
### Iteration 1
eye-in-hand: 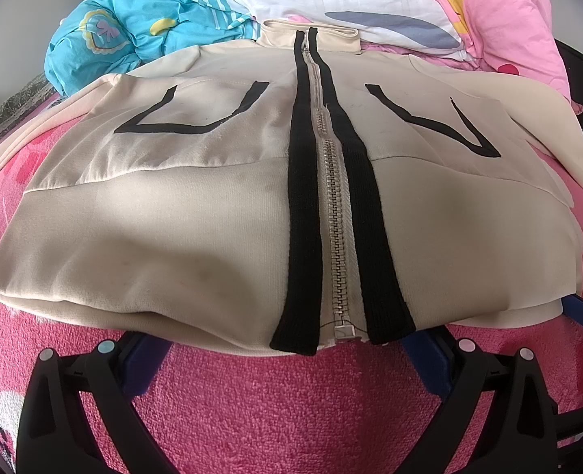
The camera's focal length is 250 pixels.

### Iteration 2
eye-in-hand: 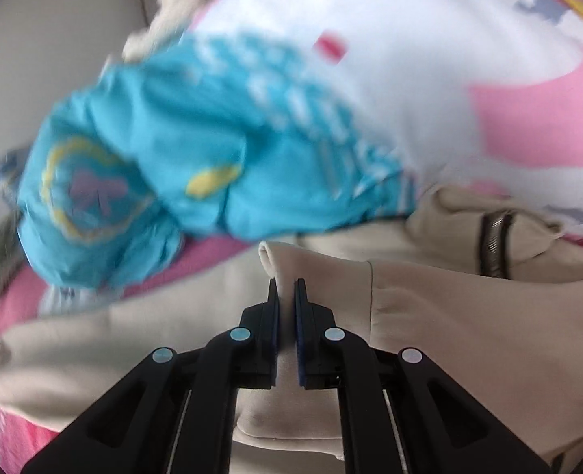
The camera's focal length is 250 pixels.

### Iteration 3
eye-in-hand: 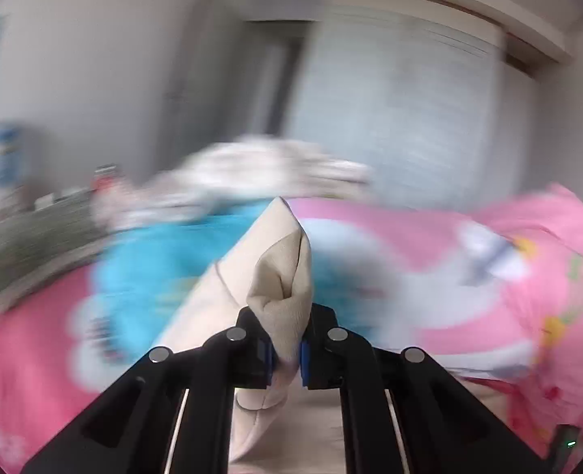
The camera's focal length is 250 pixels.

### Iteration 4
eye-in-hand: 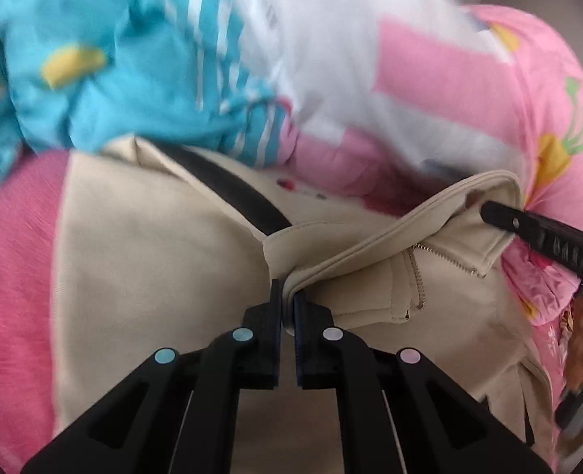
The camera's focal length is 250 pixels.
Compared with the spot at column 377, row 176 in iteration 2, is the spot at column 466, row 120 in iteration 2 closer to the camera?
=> Yes.
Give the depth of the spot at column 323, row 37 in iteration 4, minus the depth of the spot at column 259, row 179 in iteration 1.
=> 1.3 inches.
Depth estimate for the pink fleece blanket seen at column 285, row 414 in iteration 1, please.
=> 3.8 inches.
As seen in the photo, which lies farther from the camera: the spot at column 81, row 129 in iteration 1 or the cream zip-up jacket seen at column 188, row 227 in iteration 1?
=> The spot at column 81, row 129 in iteration 1.
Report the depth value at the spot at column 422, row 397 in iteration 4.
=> 2.0 inches.
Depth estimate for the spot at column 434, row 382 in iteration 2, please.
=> 2.2 inches.
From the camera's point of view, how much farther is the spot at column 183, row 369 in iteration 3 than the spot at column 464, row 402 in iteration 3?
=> 0.8 inches.
